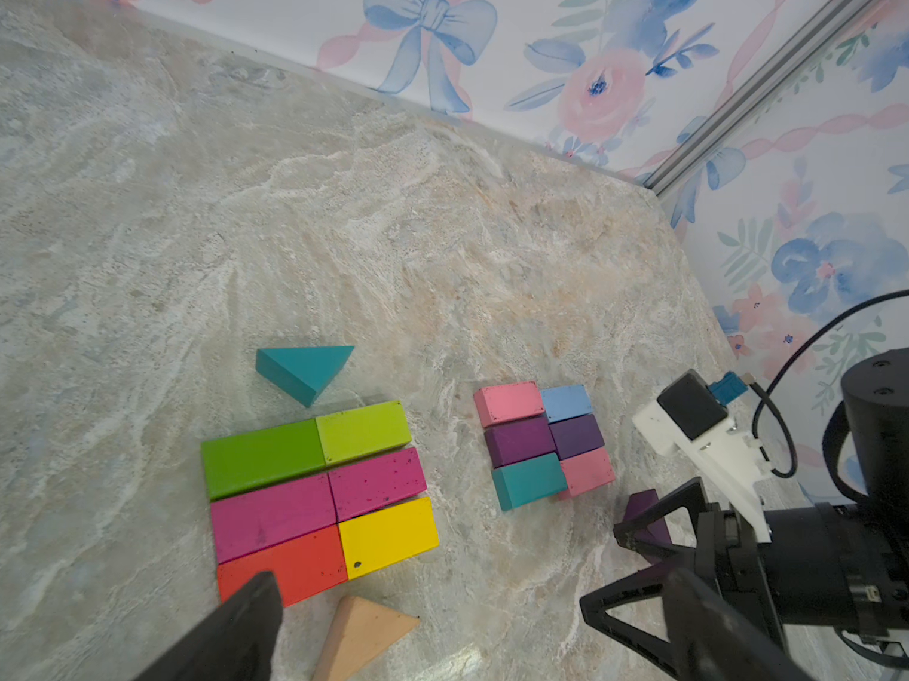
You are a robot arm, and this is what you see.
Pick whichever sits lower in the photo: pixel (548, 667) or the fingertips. pixel (548, 667)
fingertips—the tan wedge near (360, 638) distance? ~15.1 centimeters
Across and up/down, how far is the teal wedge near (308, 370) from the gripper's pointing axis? left 10.3 centimeters; down 3.0 centimeters
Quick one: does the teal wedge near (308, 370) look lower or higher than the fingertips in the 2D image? higher
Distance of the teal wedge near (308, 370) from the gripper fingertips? ~18.9 centimeters
